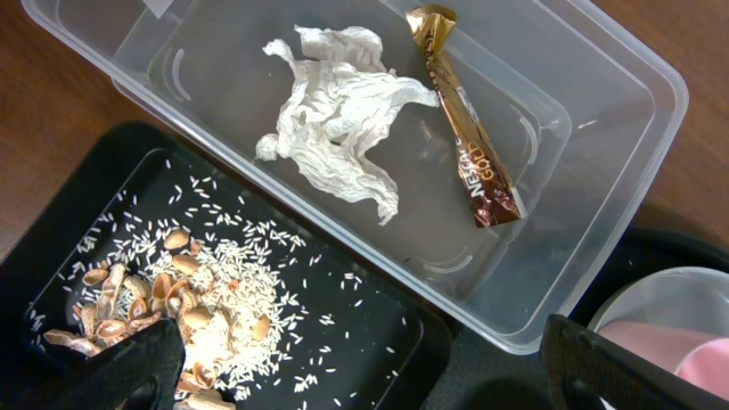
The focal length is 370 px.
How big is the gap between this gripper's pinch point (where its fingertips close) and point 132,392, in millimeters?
51

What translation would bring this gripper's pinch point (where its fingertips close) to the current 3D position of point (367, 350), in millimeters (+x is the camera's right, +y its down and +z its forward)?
(2, 76, 186)

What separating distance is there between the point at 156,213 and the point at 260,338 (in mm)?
119

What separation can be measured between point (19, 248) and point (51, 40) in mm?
153

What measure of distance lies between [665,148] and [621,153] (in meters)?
0.02

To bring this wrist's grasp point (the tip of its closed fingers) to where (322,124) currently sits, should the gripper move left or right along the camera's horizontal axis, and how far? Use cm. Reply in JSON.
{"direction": "left", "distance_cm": 2.8}

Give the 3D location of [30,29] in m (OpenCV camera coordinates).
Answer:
(-0.245, -0.130, 0.269)

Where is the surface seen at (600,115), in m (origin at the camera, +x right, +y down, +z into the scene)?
(0.168, -0.065, 0.263)

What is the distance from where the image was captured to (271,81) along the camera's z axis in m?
0.28

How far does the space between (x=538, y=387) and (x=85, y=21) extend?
40.2 centimetres

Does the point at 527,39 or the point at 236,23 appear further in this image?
the point at 236,23

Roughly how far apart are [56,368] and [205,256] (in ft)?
0.41

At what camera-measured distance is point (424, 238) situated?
288mm

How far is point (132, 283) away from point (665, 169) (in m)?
0.44

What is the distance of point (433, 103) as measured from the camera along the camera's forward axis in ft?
0.89

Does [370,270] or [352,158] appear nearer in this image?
[352,158]

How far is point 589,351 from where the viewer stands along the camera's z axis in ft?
0.25

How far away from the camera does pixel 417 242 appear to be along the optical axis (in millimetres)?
288

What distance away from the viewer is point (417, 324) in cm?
28.7

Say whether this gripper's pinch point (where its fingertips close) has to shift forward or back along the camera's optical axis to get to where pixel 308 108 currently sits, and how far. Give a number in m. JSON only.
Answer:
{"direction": "forward", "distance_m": 0.146}

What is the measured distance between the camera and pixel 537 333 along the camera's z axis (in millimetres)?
189

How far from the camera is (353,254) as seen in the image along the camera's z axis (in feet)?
0.93

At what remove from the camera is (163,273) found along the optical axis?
10.41 inches

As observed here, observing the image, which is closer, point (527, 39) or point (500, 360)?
point (527, 39)

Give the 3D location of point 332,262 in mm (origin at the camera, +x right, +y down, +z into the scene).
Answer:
(-26, 43, 282)
